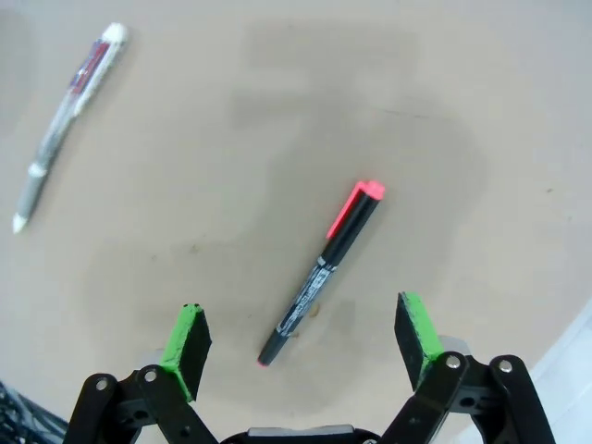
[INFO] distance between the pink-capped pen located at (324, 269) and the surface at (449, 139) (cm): 9.4
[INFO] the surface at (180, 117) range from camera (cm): 14.9
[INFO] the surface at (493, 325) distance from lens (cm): 21.0
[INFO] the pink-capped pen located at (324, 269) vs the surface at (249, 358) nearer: pink-capped pen located at (324, 269)
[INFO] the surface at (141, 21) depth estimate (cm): 12.8
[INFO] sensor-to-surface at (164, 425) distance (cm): 7.2
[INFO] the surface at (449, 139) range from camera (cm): 15.5
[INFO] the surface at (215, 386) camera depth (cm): 22.7
